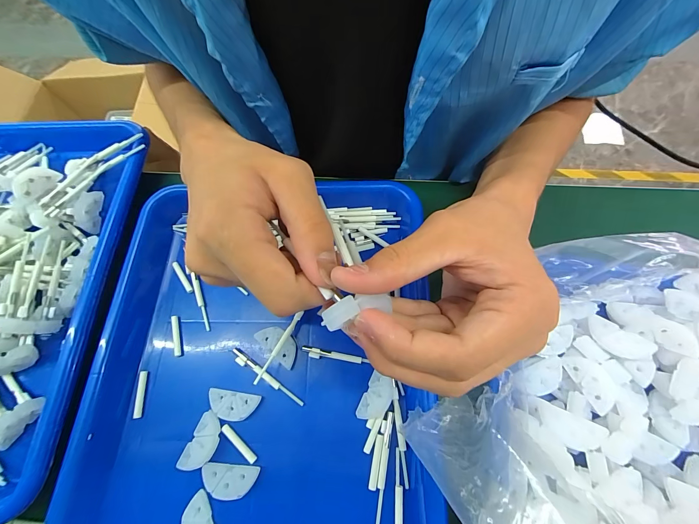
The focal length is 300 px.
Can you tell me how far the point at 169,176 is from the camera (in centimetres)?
31.7

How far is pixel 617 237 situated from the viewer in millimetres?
202

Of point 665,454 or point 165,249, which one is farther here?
point 165,249

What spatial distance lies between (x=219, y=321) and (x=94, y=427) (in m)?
0.104

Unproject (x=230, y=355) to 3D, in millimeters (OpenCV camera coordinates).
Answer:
(-97, 76, 245)

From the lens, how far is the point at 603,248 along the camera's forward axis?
0.687 feet

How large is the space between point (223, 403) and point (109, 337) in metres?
0.100

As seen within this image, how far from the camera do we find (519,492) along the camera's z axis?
11.8 cm

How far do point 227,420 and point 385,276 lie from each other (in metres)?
0.180

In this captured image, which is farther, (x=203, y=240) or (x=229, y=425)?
(x=229, y=425)

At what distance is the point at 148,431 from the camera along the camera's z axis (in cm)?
22.6

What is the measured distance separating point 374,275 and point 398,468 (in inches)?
6.38

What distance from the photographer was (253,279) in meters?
0.133

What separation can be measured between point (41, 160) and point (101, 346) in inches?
8.47

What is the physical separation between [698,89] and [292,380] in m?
1.804

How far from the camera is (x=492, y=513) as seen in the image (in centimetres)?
11.6

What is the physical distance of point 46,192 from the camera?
273mm

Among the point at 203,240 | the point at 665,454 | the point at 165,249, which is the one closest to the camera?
the point at 203,240

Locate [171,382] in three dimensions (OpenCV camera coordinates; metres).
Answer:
(-0.141, 0.096, 0.240)

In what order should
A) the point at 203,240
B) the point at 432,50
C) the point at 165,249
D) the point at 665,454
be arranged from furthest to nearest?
the point at 165,249 → the point at 665,454 → the point at 432,50 → the point at 203,240

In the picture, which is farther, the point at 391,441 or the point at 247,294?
the point at 247,294

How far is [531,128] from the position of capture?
0.248 metres

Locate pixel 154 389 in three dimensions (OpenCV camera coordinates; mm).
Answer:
(-154, 101, 239)
